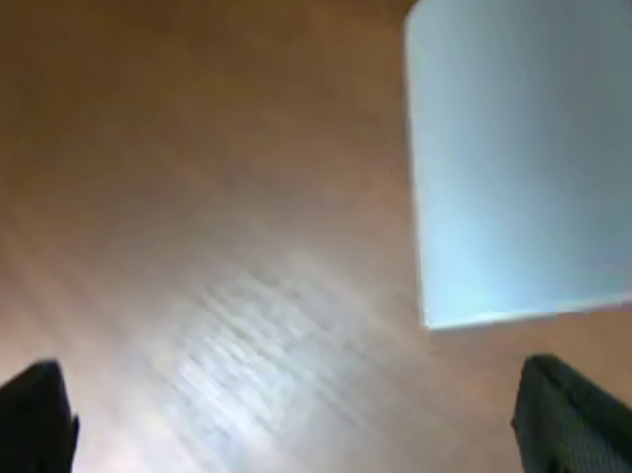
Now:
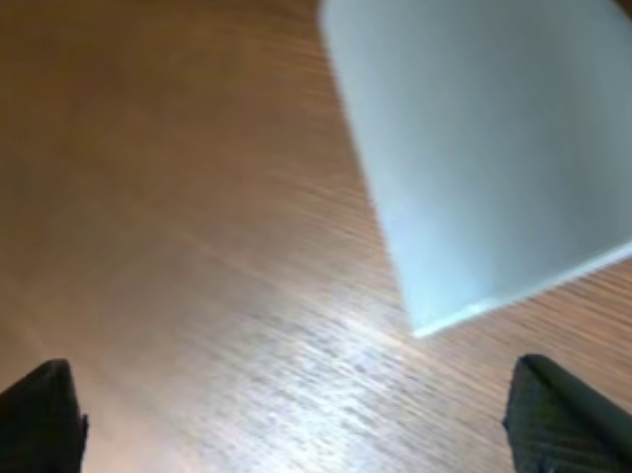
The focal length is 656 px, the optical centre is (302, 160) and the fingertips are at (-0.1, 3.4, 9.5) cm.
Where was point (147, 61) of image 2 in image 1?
[204, 6]
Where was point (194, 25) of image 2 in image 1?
out of view
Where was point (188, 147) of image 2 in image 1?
[226, 99]
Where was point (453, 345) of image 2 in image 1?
[451, 343]
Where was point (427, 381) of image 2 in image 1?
[413, 369]
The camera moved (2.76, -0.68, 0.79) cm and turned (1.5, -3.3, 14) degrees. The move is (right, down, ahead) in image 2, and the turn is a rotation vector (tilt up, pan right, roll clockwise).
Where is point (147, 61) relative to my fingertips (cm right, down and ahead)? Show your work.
Match in image 1: (204, 6)
Lens distortion: small
Corrected for the turn = (204, 6) rotated by (-1.5, 3.3, -14) degrees = (211, 48)
Disparity in x = 211 − 147 = 64 px
Pixels from centre = 211 − 302 = -91 px
Depth = (focal length × move right − pixels from centre × move ahead) ÷ disparity = (656 × 2.76 − (-91) × 0.79) ÷ 64 = (1810.56 − (-71.89)) ÷ 64 = 1882.45 ÷ 64 = 29.4 cm
Right of the camera = (x − centre x) × depth ÷ focal length = (147 − 302) × 29.4 ÷ 656 = -6.9 cm
Down from the camera = (y − centre y) × depth ÷ focal length = (61 − 160) × 29.4 ÷ 656 = -4.4 cm
Offset = (right, down, depth) − fingertips = (-6.9, -4.4, 29.4) − (-0.1, 3.4, 9.5) = (-6.8, -7.8, 19.9) cm
If I closed now, would that point be between the fingertips? no
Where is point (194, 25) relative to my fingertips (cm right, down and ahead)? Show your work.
Match in image 1: out of view, so can't triangulate
Depth by eye ≈ 26.9 cm
Right of the camera = (x − centre x) × depth ÷ focal length = (194 − 302) × 26.9 ÷ 656 = -4.4 cm
Down from the camera = (y − centre y) × depth ÷ focal length = (25 − 160) × 26.9 ÷ 656 = -5.5 cm
Offset = (right, down, depth) − fingertips = (-4.4, -5.5, 26.9) − (-0.1, 3.4, 9.5) = (-4.3, -8.9, 17.4) cm
If I closed now, would that point be between the fingertips? no
